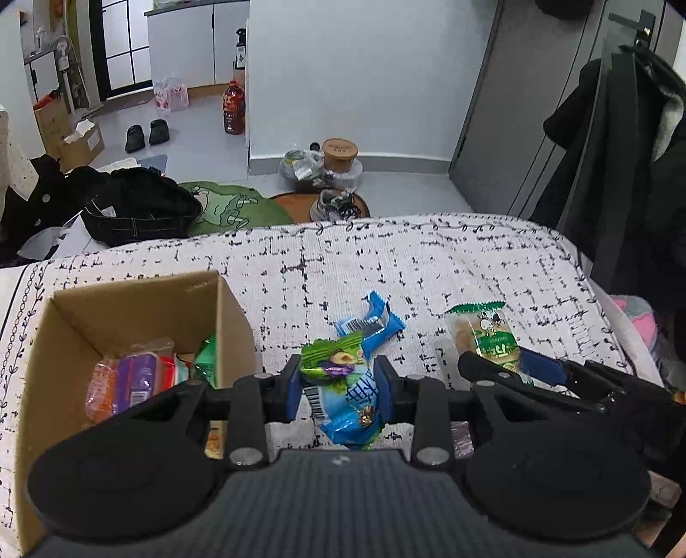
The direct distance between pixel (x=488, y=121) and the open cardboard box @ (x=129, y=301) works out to 134.6 cm.
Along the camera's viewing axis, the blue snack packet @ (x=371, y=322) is 25.9 cm out.
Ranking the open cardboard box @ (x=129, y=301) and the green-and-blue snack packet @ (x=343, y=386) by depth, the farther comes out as the open cardboard box.
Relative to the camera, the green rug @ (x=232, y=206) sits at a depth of 108.8 cm.
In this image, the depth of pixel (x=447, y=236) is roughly 37.1 cm.
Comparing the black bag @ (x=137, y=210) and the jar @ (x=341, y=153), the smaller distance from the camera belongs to the black bag.
